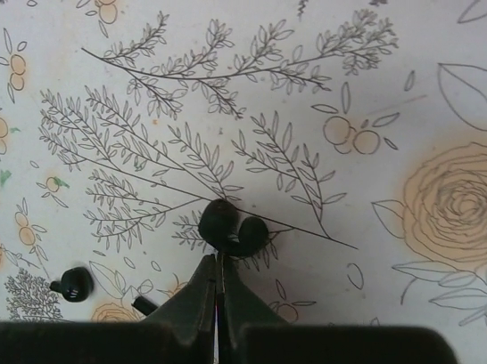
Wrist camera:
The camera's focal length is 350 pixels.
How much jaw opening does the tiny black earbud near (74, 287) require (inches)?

Approx. 0.7 in

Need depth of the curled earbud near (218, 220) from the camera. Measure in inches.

Approx. 5.5 in

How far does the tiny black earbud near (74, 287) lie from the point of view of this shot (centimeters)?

Approx. 18.1 cm

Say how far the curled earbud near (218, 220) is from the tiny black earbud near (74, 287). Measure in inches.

Approx. 3.7 in

